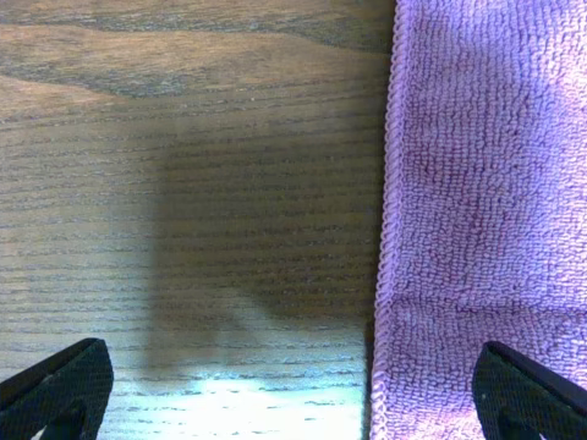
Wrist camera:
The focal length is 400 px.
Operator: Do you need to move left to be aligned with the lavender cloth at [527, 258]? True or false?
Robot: False.
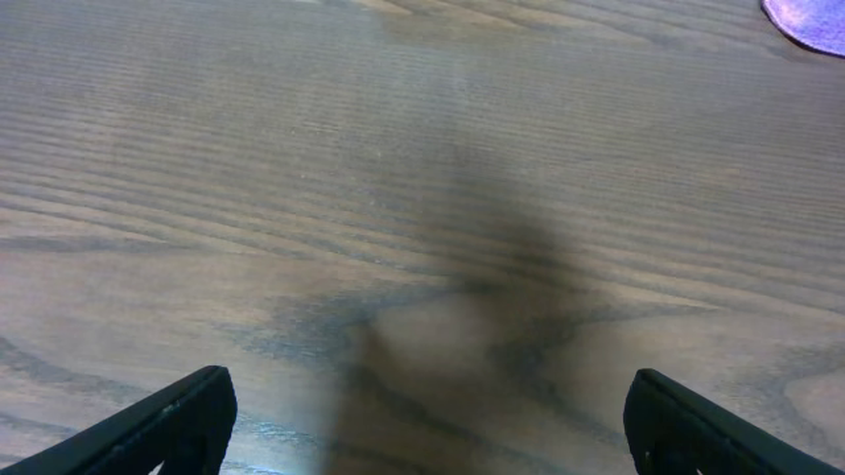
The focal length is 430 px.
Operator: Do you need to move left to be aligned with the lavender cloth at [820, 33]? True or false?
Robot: False.
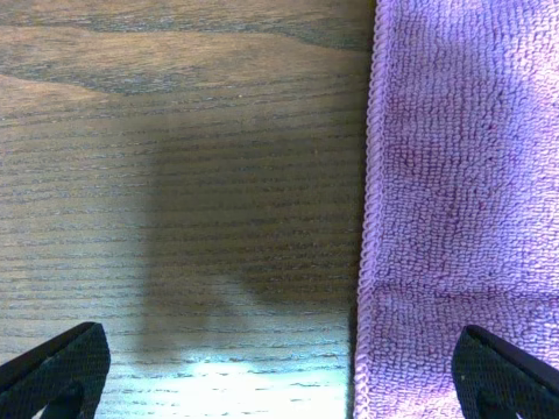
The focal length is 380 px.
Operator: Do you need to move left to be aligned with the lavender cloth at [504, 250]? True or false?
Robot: False.
